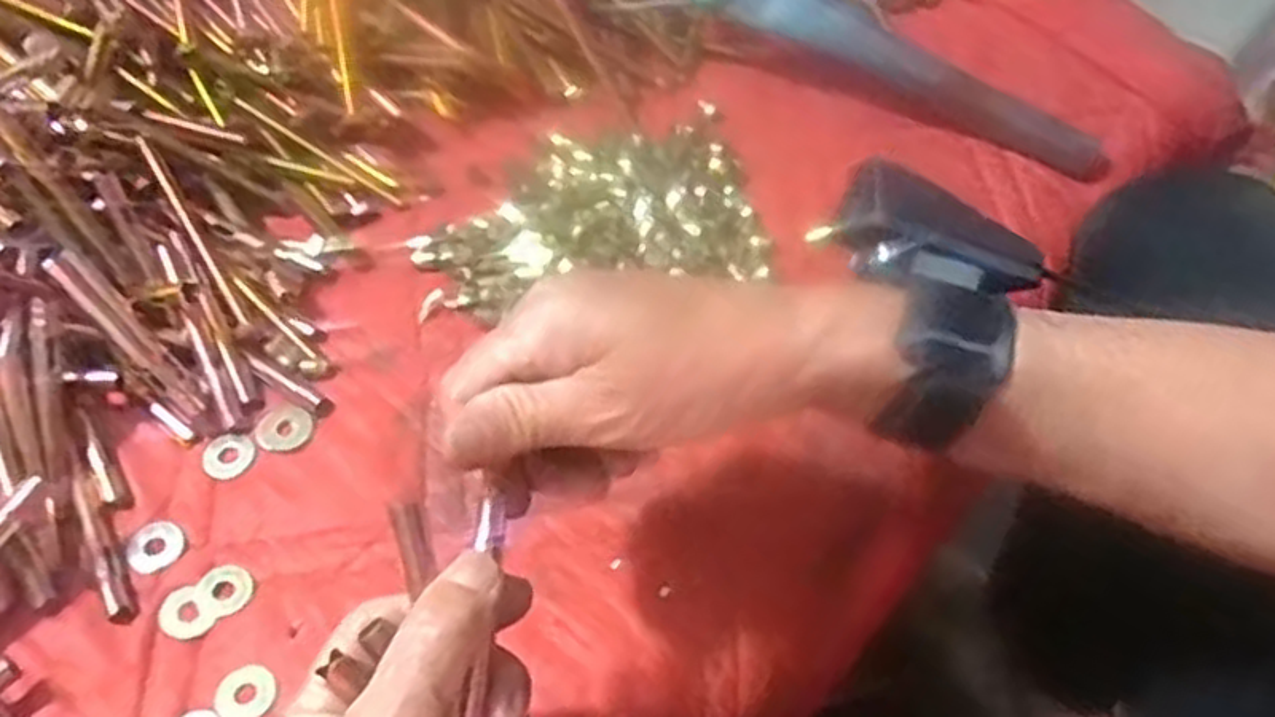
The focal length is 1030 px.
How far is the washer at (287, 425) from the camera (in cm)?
44.8
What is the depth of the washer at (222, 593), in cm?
41.1
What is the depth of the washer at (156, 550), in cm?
42.1
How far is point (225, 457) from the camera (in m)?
0.452
